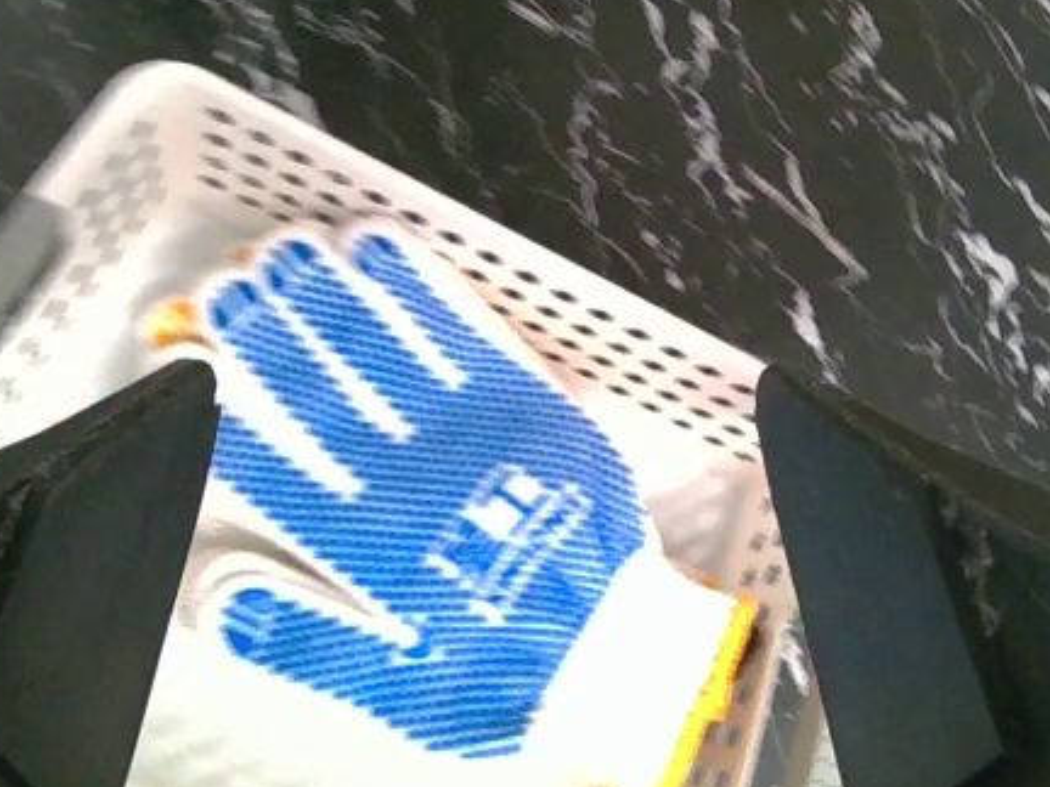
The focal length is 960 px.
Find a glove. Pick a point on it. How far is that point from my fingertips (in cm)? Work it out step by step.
Where the fingertips would meet: at (484, 385), depth ≈ 14.9 cm
Glove: at (516, 620), depth ≈ 31.0 cm
Ahead = object depth - fingertip depth = 31.0 - 14.9 = 16.1 cm
Right of the fingertips ≈ 1.0 cm
Down from the fingertips ≈ 9.7 cm
Distance = sqrt(ahead^2 + right^2 + down^2) = sqrt(16.1^2 + 1.0^2 + 9.7^2) = 18.8 cm
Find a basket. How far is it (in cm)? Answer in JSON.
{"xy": [181, 166], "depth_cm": 35.3}
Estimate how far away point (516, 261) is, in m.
0.330
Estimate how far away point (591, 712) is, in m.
0.300
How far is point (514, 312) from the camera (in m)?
0.359
